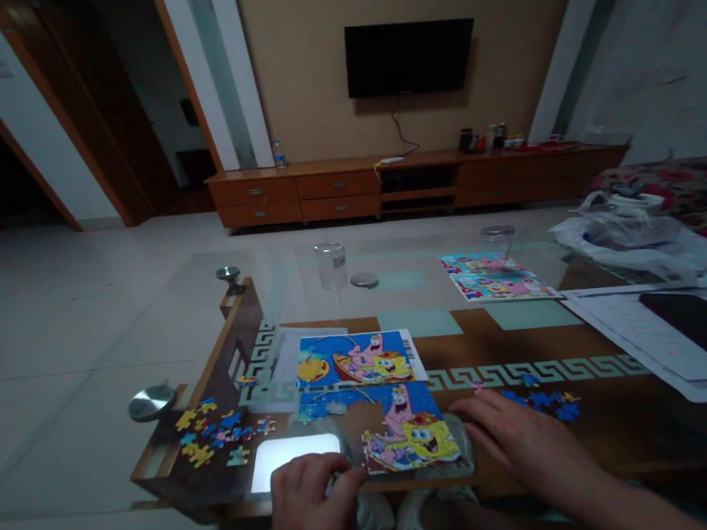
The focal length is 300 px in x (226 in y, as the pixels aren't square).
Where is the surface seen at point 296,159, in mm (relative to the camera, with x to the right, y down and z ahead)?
(-367, -895, 1833)

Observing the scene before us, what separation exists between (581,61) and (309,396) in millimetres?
2460

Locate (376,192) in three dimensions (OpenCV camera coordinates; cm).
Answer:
(12.9, -56.2, 171.6)

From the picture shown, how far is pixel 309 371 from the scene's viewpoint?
39.2cm

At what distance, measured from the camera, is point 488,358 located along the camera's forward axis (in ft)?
2.30

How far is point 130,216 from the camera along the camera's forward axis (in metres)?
2.01

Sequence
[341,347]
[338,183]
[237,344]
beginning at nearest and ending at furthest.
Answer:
[341,347] < [237,344] < [338,183]

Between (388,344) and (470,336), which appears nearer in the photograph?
(388,344)

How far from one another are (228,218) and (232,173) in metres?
0.42

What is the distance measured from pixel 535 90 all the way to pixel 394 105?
0.93 meters

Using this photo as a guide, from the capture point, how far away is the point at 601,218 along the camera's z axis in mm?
626

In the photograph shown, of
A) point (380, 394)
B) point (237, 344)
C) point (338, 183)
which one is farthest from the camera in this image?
point (338, 183)

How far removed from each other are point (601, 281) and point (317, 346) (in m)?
0.63

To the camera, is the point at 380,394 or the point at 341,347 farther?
the point at 341,347

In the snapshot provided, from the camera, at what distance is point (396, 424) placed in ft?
1.07

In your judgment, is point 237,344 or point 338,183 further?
point 338,183

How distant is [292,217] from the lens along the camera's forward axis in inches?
67.54

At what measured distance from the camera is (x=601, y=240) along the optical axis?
655 mm

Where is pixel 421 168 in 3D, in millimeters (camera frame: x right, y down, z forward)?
(392, -751, 1727)

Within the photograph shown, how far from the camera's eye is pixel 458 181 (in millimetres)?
1826

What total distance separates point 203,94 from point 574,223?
1.94 m

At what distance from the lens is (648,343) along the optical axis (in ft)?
1.38

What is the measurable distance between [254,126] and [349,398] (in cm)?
195.2
